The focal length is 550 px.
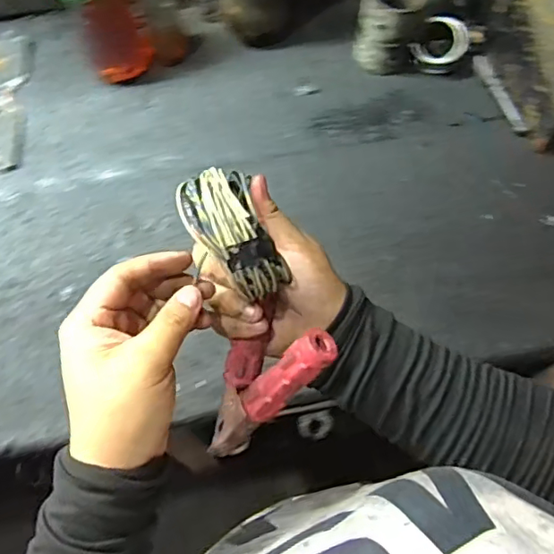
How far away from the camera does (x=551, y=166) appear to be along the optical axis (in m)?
0.63

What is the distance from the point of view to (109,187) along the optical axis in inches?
25.26

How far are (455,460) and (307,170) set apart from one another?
1.304 feet

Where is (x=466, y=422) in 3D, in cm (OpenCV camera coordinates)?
(11.8, 8.8, 35.7)

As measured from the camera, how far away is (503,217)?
0.65 metres

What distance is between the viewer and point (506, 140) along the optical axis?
0.66 meters

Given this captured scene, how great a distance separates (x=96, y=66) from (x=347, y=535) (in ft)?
2.09

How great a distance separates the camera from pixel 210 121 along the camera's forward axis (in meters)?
0.67

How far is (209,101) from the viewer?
0.68m

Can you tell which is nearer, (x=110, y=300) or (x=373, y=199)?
(x=110, y=300)

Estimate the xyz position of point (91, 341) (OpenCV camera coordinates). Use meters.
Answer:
(-0.098, 0.032, 0.289)

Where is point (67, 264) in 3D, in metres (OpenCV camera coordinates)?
(-0.240, -0.018, 0.616)

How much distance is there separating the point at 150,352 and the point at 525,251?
500 millimetres

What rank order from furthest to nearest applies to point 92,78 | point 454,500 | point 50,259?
point 92,78 → point 50,259 → point 454,500

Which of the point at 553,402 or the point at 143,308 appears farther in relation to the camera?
the point at 553,402

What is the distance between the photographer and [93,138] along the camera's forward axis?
0.67 m

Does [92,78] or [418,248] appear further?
[92,78]

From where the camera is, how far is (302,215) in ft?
2.10

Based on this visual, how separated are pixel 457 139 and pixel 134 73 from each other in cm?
42.4

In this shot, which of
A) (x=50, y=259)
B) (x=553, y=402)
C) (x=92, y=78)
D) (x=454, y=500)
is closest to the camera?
(x=454, y=500)

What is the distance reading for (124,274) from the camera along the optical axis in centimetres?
30.6

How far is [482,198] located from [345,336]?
38.1 centimetres

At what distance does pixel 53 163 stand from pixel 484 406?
0.55 meters
